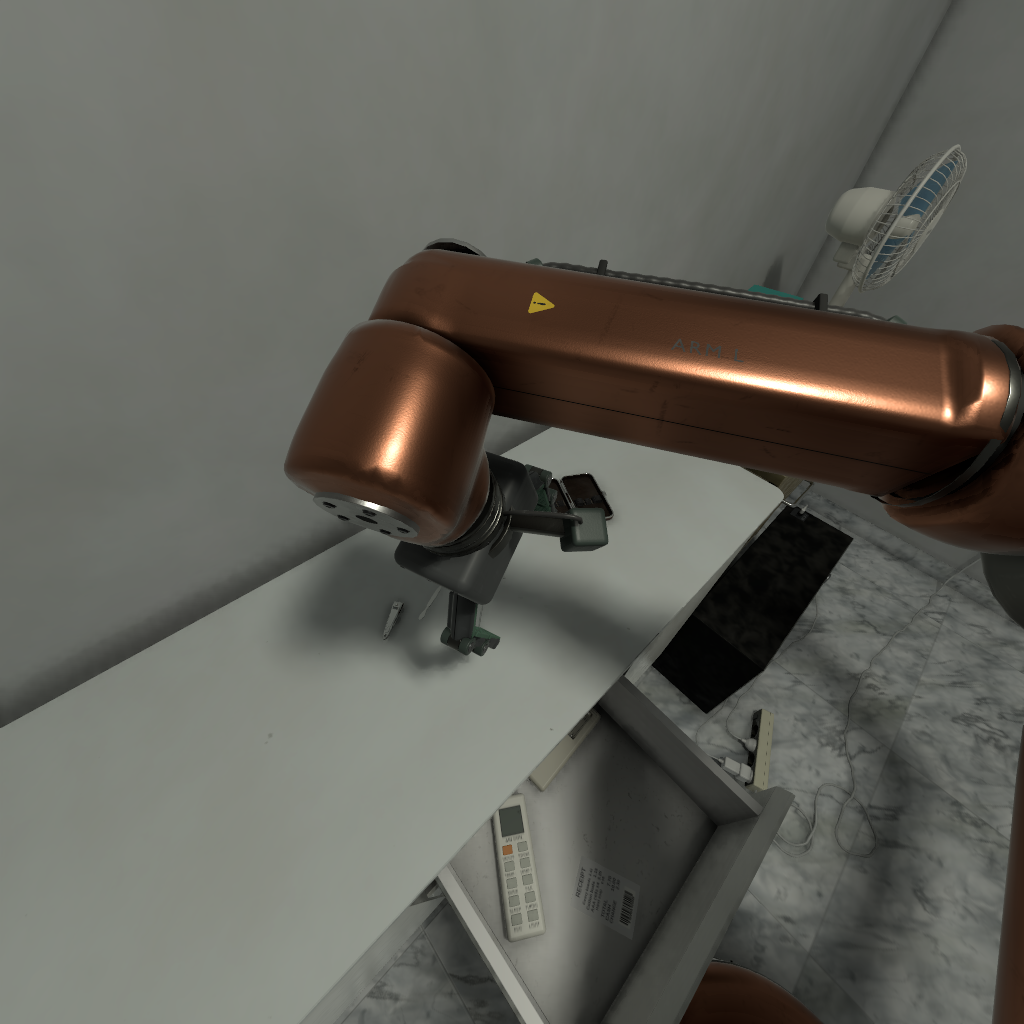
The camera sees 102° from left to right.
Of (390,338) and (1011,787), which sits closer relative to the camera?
(390,338)

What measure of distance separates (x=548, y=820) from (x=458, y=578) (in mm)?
478

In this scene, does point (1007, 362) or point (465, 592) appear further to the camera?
point (465, 592)

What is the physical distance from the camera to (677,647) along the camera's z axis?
3.865 ft

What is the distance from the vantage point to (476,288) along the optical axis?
0.597 ft

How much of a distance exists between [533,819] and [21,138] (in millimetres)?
780

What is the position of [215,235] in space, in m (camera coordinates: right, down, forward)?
(-0.251, -0.234, 0.350)

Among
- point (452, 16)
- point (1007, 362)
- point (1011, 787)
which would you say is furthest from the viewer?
point (1011, 787)

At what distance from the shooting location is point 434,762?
42.9 centimetres

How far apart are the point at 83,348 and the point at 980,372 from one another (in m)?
0.556

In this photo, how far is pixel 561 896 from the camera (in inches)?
19.59

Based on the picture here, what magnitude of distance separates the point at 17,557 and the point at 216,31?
466mm

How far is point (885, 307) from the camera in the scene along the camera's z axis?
1.358 m

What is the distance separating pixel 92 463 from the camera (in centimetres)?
38.3

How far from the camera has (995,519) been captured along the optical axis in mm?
160

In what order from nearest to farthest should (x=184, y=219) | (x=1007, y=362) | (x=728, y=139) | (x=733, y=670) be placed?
(x=1007, y=362) < (x=184, y=219) < (x=728, y=139) < (x=733, y=670)

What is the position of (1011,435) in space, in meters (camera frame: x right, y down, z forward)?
(0.184, -0.028, 0.153)

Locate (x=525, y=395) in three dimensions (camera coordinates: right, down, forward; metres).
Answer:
(0.007, -0.057, 0.201)

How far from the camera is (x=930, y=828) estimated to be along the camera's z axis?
107.6 cm

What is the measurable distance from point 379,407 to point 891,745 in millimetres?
1720

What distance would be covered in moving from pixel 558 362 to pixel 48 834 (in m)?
0.601

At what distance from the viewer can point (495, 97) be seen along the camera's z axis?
1.432 feet

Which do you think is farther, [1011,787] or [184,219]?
[1011,787]
